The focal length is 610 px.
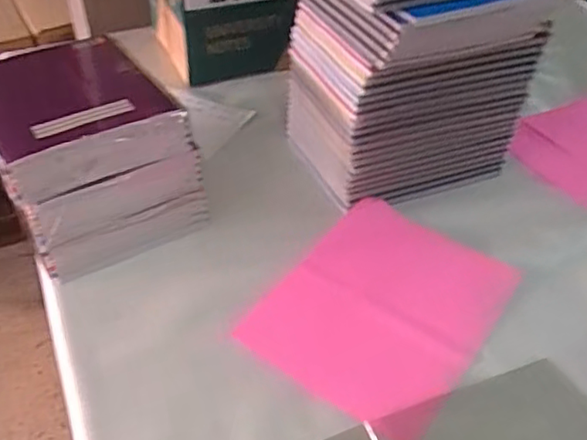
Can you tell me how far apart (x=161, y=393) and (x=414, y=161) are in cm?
40.4

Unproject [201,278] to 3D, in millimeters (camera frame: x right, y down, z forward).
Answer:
(-106, 66, 695)

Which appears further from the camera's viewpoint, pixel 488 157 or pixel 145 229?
pixel 488 157

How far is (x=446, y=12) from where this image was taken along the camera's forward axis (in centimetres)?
61.1

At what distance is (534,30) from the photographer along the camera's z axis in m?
0.678

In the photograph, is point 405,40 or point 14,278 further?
point 14,278

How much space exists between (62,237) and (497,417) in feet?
1.582

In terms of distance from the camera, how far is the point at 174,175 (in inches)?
27.84

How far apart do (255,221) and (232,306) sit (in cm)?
15.1

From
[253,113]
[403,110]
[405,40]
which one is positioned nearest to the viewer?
[405,40]

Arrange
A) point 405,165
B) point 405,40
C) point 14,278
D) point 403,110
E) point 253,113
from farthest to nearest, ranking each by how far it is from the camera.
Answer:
point 14,278
point 253,113
point 405,165
point 403,110
point 405,40

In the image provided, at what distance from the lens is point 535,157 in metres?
0.849

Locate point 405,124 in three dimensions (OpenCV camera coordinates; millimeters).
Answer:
(130, -111, 717)

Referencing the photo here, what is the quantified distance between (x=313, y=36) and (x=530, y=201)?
0.349 meters

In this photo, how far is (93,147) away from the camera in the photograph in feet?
2.079

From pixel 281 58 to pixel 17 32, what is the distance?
0.836 meters

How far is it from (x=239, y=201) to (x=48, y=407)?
0.915 metres

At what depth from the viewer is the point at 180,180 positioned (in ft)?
2.342

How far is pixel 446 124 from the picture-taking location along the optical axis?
0.740 m

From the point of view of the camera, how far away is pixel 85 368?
633mm

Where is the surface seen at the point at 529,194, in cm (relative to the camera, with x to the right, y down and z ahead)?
(29.6, -3.3, 79.9)

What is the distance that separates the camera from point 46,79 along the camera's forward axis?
778 mm
